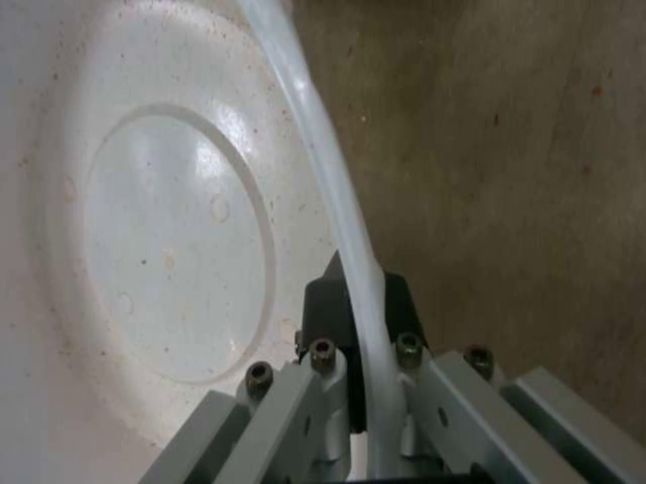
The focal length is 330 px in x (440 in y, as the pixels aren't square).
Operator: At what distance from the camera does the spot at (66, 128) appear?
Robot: about 166 mm
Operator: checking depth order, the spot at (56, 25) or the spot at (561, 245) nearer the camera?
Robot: the spot at (56, 25)
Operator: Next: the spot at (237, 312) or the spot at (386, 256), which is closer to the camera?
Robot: the spot at (237, 312)
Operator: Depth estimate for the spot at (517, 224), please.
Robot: about 737 mm
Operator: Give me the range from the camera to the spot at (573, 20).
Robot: about 624 mm
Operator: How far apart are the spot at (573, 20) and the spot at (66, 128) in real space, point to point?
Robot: about 805 mm
